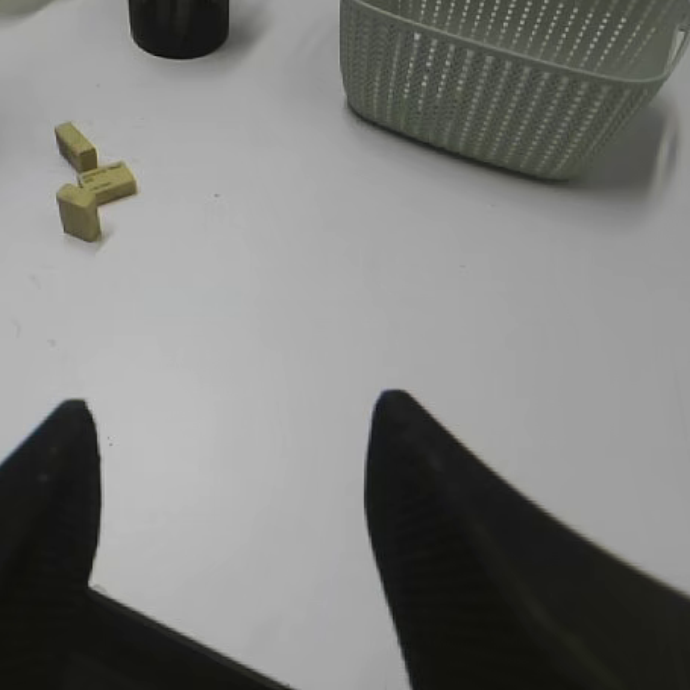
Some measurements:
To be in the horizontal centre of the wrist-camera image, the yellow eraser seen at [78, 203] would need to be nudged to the right.
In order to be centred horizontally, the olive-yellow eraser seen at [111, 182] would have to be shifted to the right.
